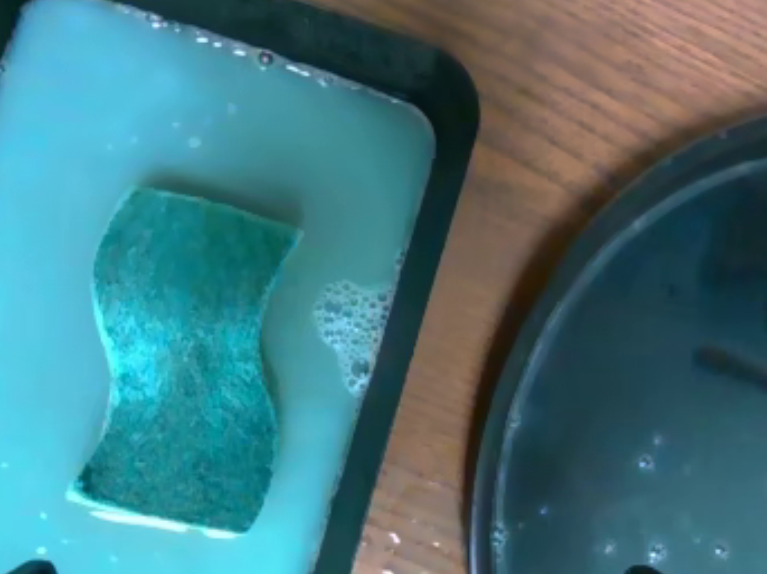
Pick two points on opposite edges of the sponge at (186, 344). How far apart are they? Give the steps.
Actual span: about 11.1 cm
Endpoints: (168, 520), (201, 200)
Span in the image = sqrt((201 - 168)^2 + (520 - 200)^2) = 322 px
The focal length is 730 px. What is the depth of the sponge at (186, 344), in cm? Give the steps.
Distance from the camera = focal length * actual span / span in the image = 730 * 11.1 / 322 = 25.2 cm
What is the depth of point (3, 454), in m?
0.268
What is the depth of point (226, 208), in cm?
25.7
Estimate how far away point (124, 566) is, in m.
0.270
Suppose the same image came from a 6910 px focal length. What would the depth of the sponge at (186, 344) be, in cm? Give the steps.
Distance from the camera = focal length * actual span / span in the image = 6910 * 11.1 / 322 = 238.2 cm
